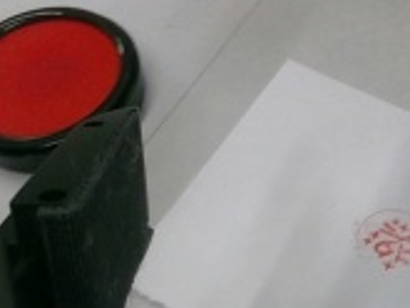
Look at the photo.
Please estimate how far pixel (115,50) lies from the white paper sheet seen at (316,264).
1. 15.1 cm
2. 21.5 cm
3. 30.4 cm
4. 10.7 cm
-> 4
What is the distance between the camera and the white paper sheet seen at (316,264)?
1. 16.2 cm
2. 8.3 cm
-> 1
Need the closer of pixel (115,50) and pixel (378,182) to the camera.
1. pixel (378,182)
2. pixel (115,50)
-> 1
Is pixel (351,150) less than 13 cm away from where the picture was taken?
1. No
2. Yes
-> 1
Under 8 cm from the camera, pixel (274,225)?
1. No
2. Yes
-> 1
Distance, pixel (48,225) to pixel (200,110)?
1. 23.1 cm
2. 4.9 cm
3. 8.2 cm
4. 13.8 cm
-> 4
